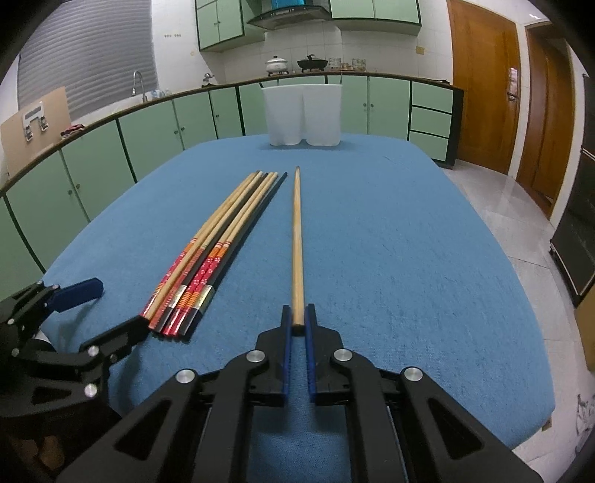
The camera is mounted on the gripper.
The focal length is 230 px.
**Question:** Tell me the distance from the viewpoint to the plain wooden chopstick at [296, 237]. I need it in centimeters. Roughly is fine.
**Answer:** The distance from the camera to the plain wooden chopstick at [296, 237] is 18 centimeters.

**Question:** the depth at the white two-part holder at [303, 113], in centimeters? Roughly is fine.
**Answer:** Measured from the camera, the white two-part holder at [303, 113] is 37 centimeters away.

**Question:** Camera distance of the spot at pixel [373, 214], in centimeters? Roughly is fine.
**Answer:** The spot at pixel [373, 214] has a depth from the camera of 20 centimeters.

